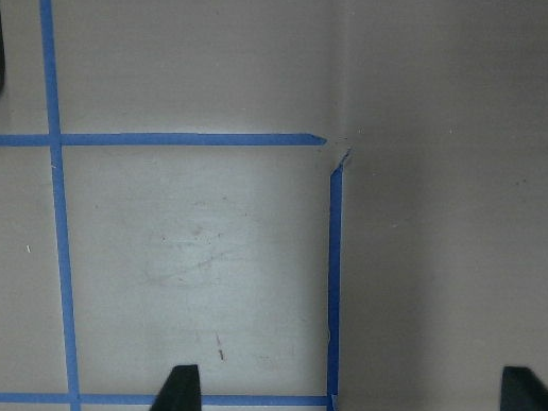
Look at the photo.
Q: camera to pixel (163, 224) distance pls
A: 42.6 cm.
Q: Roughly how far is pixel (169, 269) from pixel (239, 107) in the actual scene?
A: 15.1 cm.
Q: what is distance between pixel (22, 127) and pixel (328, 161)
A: 25.6 cm.
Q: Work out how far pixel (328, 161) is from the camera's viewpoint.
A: 41.2 cm.
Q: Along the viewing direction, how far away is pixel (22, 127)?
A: 42.2 cm.
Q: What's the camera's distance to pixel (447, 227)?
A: 41.3 cm.
